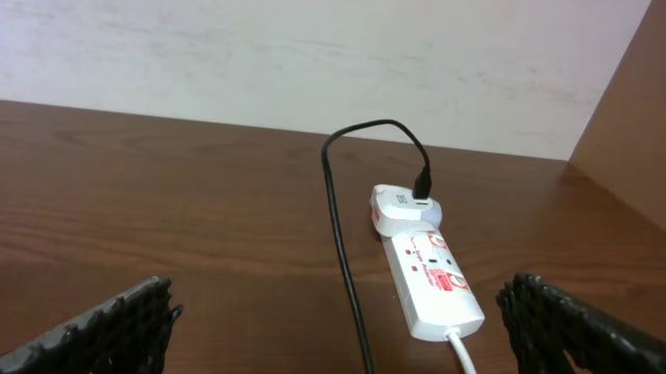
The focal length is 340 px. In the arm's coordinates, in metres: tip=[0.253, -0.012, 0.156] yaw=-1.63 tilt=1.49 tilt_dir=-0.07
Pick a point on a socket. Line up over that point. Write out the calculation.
Socket: at (427, 275)
Spot straight below the gripper: below the picture
Error right in the picture ≈ 0.103 m
Error up in the picture ≈ 0.158 m
Picture right, in the arm's axes = (cos(yaw), sin(yaw)) = (cos(-1.63), sin(-1.63)) = (-0.059, -0.998)
Picture up, in the arm's axes = (-sin(yaw), cos(yaw)) = (0.998, -0.059)
Move = error right × picture right + error up × picture up = 0.103 × (-0.059, -0.998) + 0.158 × (0.998, -0.059) = (0.152, -0.112) m
Target = tip + move = (0.253, -0.012) + (0.152, -0.112) = (0.405, -0.124) m
Length of the move = √(0.152² + (-0.112)²) = 0.189 m
Lined up already (within 0.02 m)? 0.189 ≥ 0.02, so no
